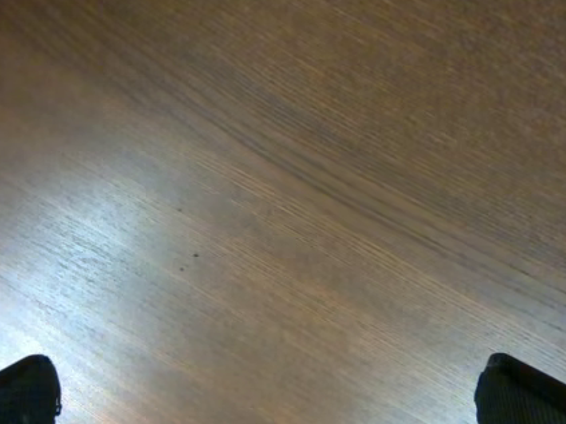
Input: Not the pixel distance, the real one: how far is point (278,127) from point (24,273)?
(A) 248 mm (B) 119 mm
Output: A
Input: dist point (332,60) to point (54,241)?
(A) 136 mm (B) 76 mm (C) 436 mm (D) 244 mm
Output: D
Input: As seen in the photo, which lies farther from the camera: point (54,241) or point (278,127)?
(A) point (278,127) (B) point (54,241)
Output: B
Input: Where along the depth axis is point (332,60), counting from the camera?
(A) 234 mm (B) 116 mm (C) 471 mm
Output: A
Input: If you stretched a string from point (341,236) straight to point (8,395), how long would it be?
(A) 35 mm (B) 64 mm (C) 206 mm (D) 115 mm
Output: C
